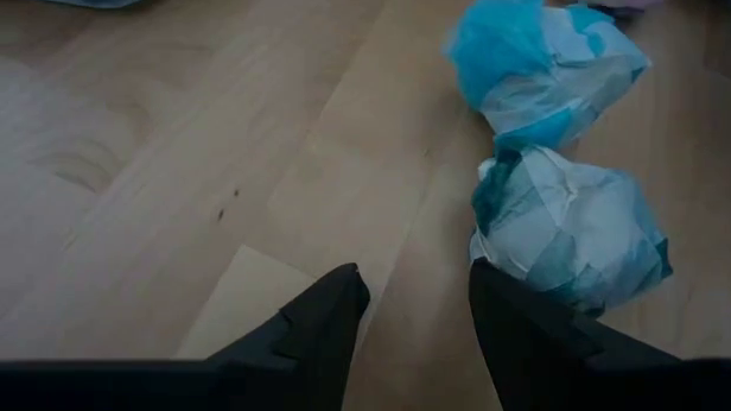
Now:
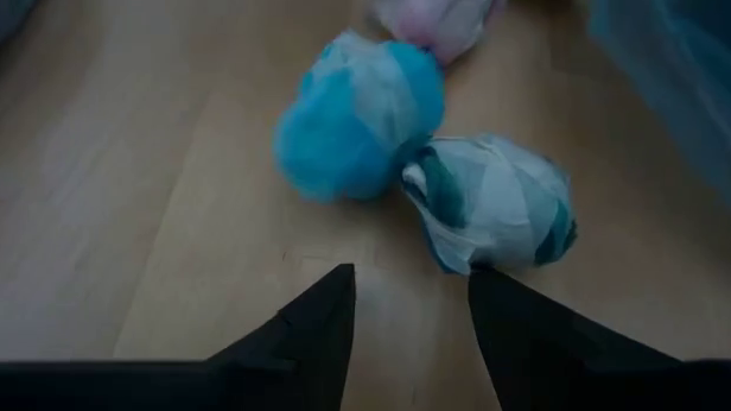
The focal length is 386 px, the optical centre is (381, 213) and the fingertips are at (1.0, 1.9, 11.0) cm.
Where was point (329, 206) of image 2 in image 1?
[471, 115]
